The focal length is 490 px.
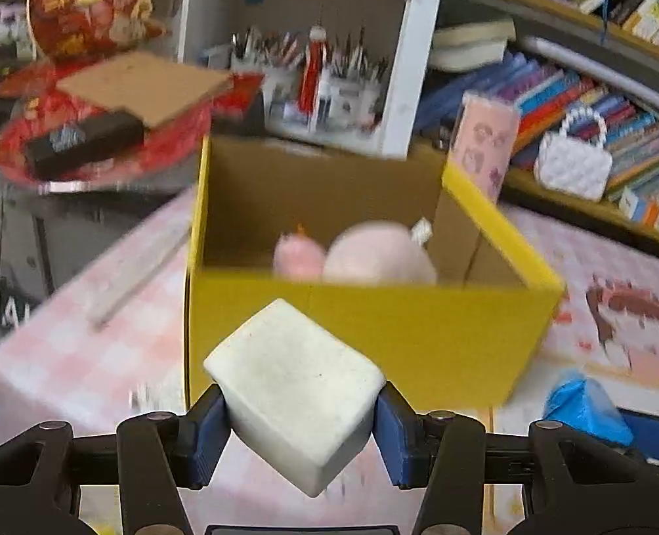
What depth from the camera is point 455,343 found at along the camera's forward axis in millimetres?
288

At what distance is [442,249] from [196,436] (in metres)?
0.40

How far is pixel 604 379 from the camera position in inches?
16.13

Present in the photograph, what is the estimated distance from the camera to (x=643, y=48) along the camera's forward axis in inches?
22.97

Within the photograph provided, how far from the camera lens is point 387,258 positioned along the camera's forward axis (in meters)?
0.35

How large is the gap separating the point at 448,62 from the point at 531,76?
14.6 centimetres

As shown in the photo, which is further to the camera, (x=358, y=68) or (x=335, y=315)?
(x=358, y=68)

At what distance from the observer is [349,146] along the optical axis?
827 millimetres

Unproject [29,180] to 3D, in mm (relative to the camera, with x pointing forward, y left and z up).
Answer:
(516, 367, 109)

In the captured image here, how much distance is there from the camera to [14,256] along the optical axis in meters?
1.13

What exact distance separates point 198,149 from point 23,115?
1.027 ft

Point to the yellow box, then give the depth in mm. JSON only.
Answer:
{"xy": [369, 335], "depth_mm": 273}

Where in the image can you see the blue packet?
[589,402]

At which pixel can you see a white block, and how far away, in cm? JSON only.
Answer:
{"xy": [296, 400], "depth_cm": 13.1}

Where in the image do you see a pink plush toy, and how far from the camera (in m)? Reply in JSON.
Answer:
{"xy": [369, 253], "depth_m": 0.349}

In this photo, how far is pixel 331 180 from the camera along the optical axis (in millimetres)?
444

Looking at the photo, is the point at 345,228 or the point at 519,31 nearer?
the point at 345,228

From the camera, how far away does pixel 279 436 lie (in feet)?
0.41

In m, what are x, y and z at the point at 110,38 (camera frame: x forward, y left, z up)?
(0.752, 0.390, 0.417)

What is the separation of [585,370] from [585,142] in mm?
457
